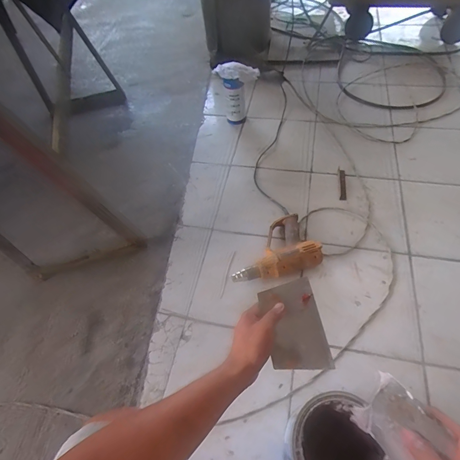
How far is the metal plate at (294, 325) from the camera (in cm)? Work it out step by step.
Endpoints: (281, 284), (304, 370)
True size ≈ 14.0 cm
Size in pixels = √((304 − 281)² + (370 − 284)²) = 89 px
Focal length ≈ 300 px
Depth = focal length × true size / size in pixels = 300 × 14.0 / 89 = 47.2 cm
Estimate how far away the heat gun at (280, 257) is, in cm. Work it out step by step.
Endpoints: (231, 275), (322, 247)
True size ≈ 28.1 cm
Size in pixels = √((322 − 231)² + (275 − 247)²) = 95 px
Depth = focal length × true size / size in pixels = 300 × 28.1 / 95 = 88.7 cm
